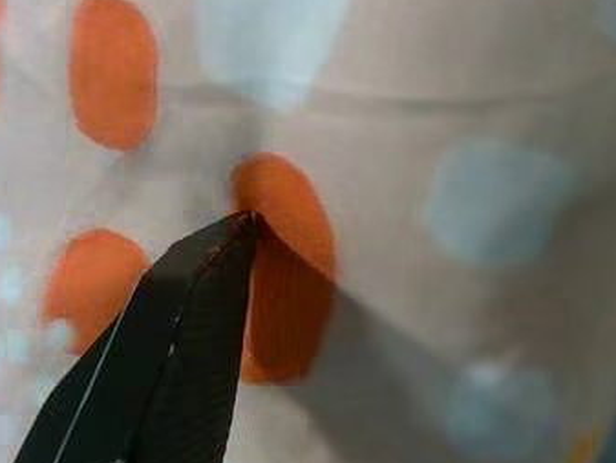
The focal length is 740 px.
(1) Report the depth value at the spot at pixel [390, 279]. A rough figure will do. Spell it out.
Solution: ten centimetres
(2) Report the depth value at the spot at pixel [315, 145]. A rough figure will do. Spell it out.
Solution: ten centimetres
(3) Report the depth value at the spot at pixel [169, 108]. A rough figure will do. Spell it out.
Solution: eleven centimetres
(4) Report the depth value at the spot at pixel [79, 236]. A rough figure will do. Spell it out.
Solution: thirteen centimetres
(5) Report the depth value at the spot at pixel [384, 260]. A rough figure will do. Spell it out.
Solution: ten centimetres
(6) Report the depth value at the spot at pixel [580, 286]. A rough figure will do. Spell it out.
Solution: ten centimetres
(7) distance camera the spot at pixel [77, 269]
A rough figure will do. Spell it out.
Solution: thirteen centimetres
